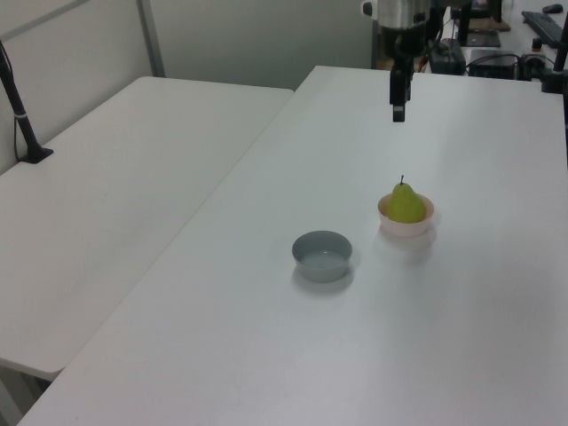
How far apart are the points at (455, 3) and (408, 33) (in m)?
0.129
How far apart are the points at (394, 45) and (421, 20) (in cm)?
5.8
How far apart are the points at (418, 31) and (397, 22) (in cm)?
4.4
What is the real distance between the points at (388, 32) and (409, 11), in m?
0.055
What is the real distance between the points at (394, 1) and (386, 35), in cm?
6.4
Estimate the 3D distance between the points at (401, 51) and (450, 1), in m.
0.151
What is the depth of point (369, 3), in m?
0.949
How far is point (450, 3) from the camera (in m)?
0.798
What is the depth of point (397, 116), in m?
0.986
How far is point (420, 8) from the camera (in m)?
0.887
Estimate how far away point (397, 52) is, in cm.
93.5
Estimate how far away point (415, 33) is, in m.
0.915
